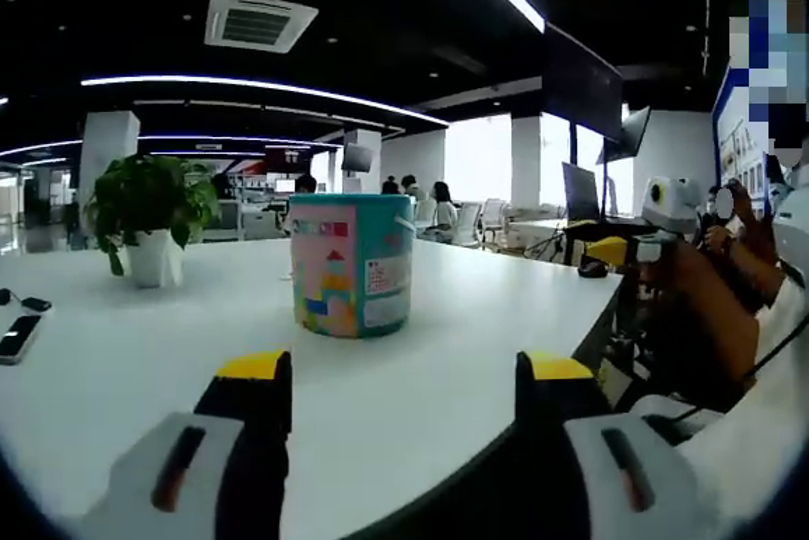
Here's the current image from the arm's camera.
> Moving the leafy plant located at (146, 193) toward the bucket located at (351, 239): is that a move to the left or to the right in this view?
right
> So the gripper opens to 94 millimetres. Is the bucket located at (351, 239) too wide for it?
yes
